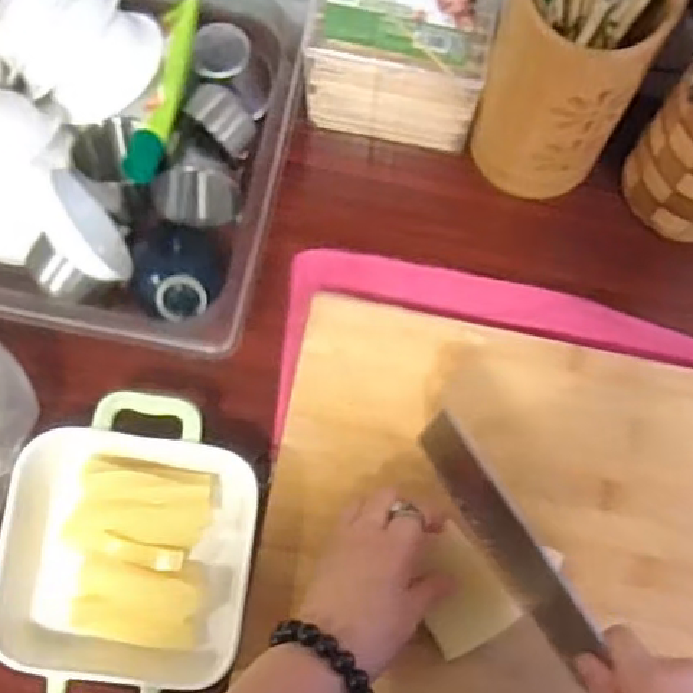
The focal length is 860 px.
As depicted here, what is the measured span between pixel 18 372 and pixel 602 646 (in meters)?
0.376

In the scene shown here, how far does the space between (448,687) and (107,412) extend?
0.273 m

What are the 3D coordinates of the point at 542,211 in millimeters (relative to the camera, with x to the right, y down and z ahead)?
(142, -94, 638)

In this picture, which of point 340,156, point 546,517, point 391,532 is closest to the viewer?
point 391,532

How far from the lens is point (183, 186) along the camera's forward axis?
1.962ft

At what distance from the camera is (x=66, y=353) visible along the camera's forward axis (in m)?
0.567

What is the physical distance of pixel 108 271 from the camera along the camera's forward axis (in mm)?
557

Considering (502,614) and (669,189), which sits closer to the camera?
(502,614)

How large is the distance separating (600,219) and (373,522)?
11.59 inches

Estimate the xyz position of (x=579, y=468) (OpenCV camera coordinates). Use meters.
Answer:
(0.154, 0.082, 0.554)

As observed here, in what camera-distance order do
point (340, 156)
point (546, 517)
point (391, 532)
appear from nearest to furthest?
point (391, 532)
point (546, 517)
point (340, 156)

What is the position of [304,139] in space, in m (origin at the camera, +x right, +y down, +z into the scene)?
(-0.027, -0.135, 0.611)

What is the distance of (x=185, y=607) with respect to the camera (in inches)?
20.56

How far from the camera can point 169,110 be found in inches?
22.58

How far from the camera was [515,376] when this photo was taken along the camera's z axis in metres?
0.570

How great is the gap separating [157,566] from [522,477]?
23.9 cm

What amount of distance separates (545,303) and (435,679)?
0.268 m

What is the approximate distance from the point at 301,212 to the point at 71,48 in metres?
0.173

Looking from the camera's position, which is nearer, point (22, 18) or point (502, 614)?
point (502, 614)

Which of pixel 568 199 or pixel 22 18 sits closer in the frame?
pixel 22 18

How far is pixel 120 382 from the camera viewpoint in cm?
56.9

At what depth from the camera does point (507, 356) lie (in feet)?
1.879

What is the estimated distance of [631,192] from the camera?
2.006ft
